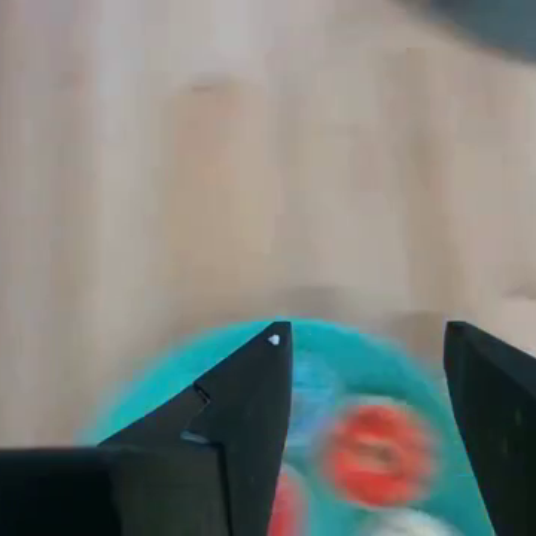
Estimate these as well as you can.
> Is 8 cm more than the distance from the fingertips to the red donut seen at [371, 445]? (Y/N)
N
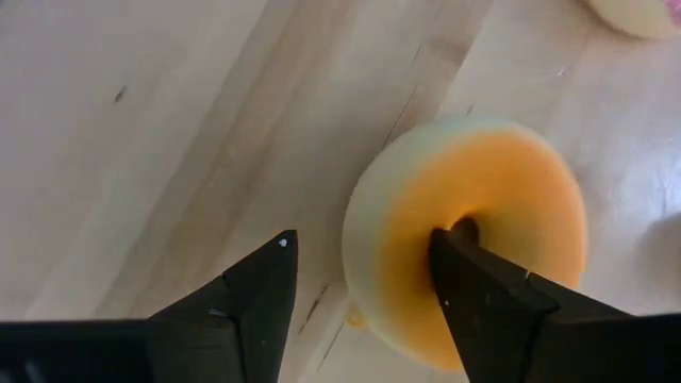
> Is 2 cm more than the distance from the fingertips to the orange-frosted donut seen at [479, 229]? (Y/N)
N
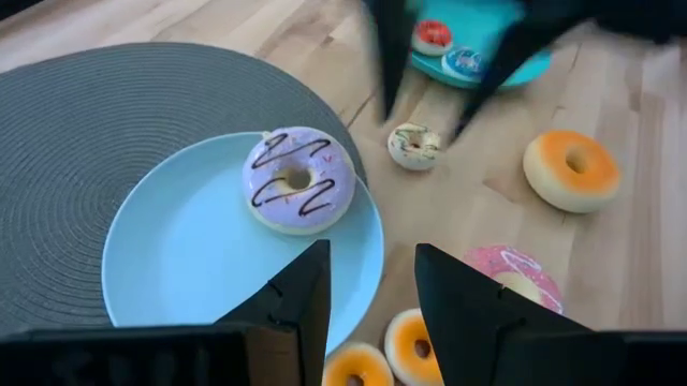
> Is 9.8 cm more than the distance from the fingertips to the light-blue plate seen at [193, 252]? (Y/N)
N
